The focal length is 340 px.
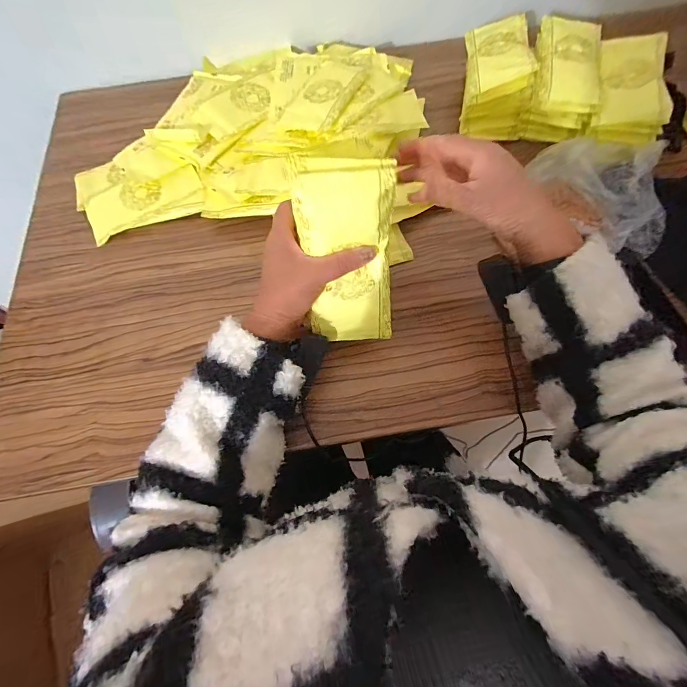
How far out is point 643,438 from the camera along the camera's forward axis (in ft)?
0.904

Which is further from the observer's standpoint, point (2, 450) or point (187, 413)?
point (2, 450)

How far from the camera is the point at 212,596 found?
0.182m

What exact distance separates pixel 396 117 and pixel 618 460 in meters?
0.504

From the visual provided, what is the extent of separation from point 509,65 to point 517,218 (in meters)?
0.326

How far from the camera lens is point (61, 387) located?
16.15 inches

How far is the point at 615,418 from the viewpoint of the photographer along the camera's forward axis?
12.08 inches

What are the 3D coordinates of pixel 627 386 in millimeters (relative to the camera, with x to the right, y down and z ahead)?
(250, 38, 303)

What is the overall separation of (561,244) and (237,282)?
37.8cm

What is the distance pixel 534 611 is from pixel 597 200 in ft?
1.576

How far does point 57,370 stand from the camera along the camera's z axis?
1.389ft

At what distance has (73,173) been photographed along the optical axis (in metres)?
0.556

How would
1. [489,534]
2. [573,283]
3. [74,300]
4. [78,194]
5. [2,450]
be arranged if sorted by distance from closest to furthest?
[489,534], [573,283], [2,450], [74,300], [78,194]

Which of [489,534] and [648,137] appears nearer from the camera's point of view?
[489,534]

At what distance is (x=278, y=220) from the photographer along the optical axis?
1.154 ft

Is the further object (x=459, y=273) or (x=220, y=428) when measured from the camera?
(x=459, y=273)

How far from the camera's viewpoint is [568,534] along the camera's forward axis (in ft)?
0.710

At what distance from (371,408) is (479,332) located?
0.508ft

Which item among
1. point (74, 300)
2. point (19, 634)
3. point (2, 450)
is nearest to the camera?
point (2, 450)

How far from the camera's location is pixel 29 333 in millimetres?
448

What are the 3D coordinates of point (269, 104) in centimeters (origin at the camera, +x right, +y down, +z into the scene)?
(-11.4, -36.8, 52.9)

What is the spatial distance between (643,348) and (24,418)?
0.648 metres

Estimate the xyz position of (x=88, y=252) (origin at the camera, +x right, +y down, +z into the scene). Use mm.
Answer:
(-366, -131, 494)
